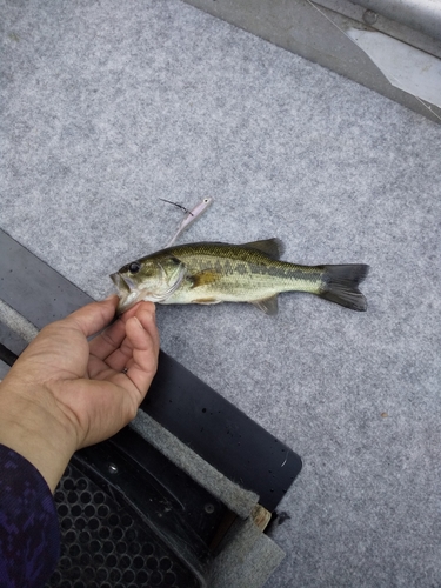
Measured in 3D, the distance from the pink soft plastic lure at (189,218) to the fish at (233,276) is 70 millimeters.
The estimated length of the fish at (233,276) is 199 millimeters.
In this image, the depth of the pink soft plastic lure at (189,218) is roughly 658 millimeters.
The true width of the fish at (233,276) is 43 millimeters.
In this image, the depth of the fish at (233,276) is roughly 624 millimeters.
